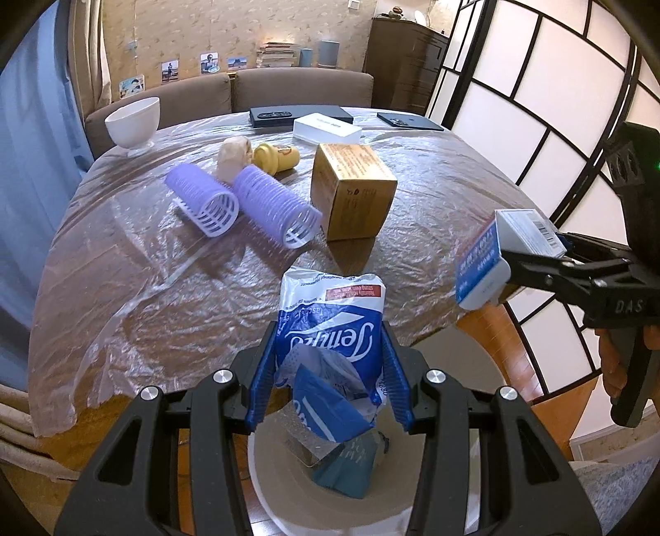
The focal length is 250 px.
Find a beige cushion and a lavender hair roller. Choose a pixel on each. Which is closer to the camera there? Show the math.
Beige cushion: at (276, 86), depth ≈ 126.2 cm
Lavender hair roller: at (289, 220), depth ≈ 17.1 cm
Comparison: 17.1 < 126.2
Answer: lavender hair roller
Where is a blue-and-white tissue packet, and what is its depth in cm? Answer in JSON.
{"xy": [328, 352], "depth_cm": 10.3}
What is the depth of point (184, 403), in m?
0.067
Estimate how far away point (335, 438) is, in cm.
9.2
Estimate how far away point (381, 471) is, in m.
0.310
